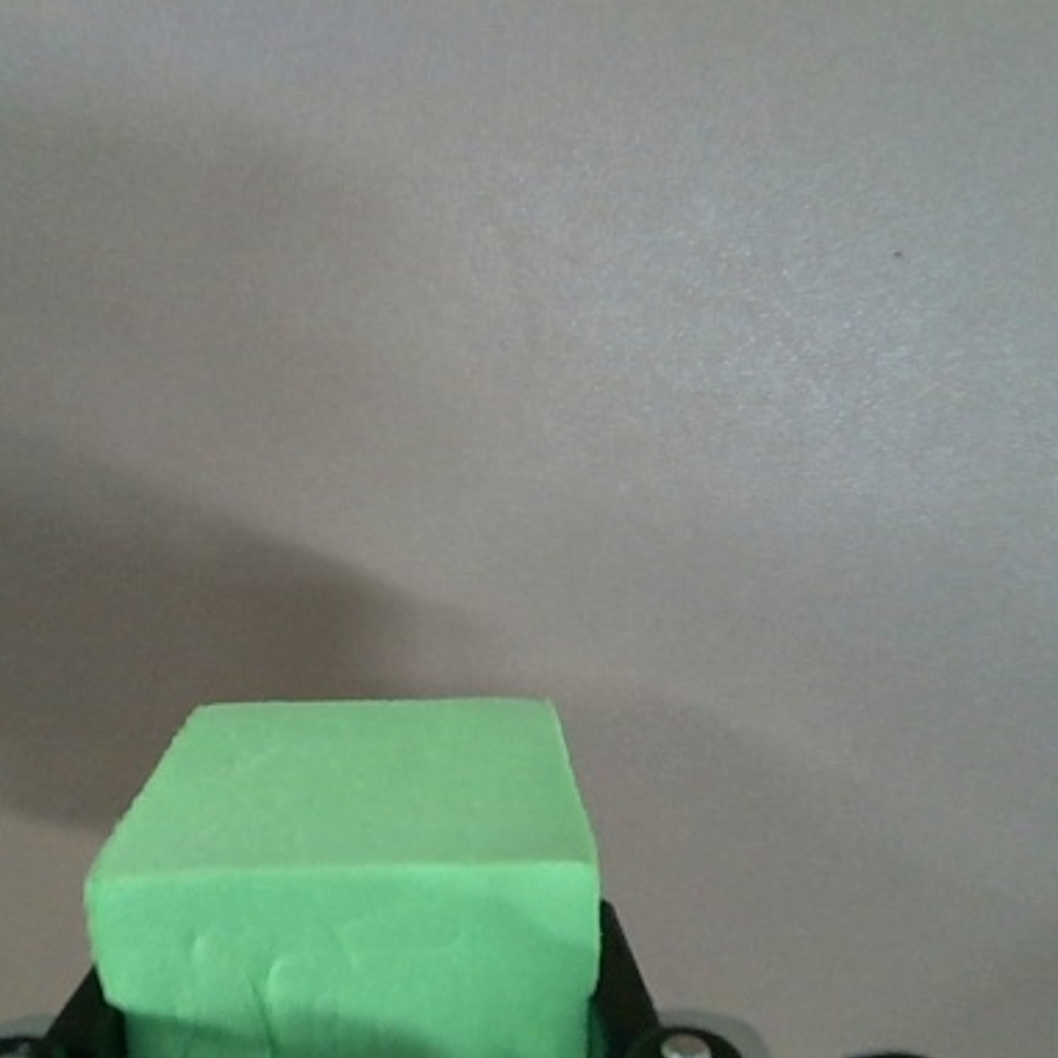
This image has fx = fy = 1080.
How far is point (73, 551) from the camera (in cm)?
22.0
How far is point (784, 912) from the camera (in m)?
0.26
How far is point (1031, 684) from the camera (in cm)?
24.4
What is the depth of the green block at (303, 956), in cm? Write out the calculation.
Physical span ≈ 5.6 cm
Endpoints: (95, 956), (595, 956)
Span in the image = 595 - 95 = 500 px
Depth = focal length × physical span / span in the image = 1080 × 5.6 / 500 = 12.1 cm
